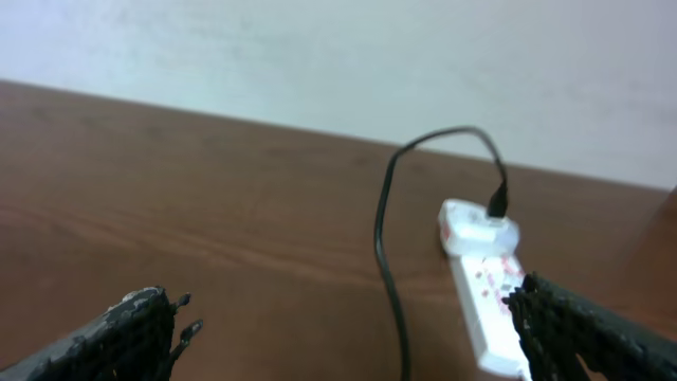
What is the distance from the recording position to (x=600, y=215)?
504 mm

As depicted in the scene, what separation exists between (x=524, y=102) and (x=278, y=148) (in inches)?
16.18

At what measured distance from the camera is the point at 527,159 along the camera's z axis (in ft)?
2.014

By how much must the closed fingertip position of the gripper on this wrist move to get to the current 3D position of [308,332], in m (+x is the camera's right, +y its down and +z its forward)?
(-0.022, 0.082, 0.183)

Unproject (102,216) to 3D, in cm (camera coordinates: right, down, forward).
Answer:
(-25.0, 2.9, 36.5)

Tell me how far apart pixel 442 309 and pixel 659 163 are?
56.3 cm

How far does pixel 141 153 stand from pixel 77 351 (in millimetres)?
484

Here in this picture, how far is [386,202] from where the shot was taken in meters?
0.456

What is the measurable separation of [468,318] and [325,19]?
0.463m

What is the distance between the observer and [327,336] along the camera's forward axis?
0.911 ft

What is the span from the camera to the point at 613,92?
1.776 ft

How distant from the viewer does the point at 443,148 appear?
2.039 feet

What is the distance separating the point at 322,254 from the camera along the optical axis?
35.7cm

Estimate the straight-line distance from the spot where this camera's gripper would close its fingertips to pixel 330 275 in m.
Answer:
0.244

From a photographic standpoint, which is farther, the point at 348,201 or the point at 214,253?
the point at 348,201

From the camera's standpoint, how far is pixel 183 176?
450mm

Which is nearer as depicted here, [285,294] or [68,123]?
[285,294]

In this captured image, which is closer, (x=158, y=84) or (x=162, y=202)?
(x=162, y=202)

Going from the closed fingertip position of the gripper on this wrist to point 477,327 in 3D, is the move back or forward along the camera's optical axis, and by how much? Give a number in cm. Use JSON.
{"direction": "forward", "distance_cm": 18.5}

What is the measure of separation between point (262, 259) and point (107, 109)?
469 millimetres

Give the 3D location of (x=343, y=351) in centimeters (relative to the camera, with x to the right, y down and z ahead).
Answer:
(0.6, 12.7, 26.7)

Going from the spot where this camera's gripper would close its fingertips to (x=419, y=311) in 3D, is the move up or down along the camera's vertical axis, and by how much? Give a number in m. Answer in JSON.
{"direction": "down", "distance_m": 0.076}

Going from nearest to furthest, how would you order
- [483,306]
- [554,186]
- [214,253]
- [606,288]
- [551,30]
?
[483,306]
[214,253]
[606,288]
[551,30]
[554,186]

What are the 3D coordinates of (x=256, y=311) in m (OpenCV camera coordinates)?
(-0.066, 0.103, 0.288)

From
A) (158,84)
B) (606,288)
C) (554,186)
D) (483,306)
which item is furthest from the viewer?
(158,84)

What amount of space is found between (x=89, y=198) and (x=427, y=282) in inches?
15.13

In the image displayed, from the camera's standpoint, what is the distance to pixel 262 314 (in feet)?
0.941
